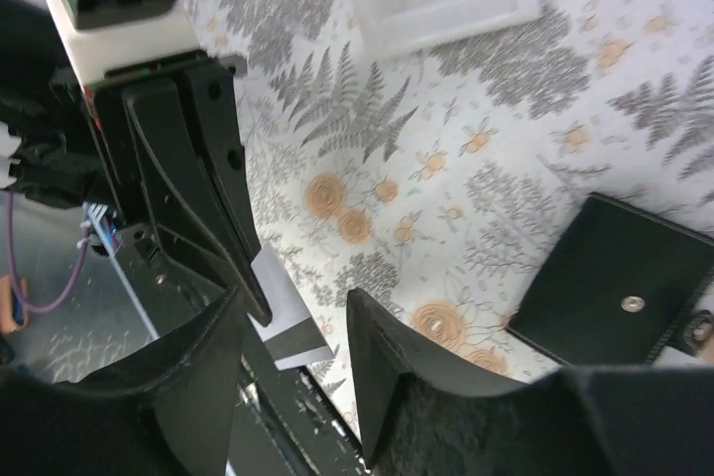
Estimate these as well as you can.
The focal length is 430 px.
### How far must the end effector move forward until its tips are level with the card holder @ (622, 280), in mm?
63

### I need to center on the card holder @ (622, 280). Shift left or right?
right

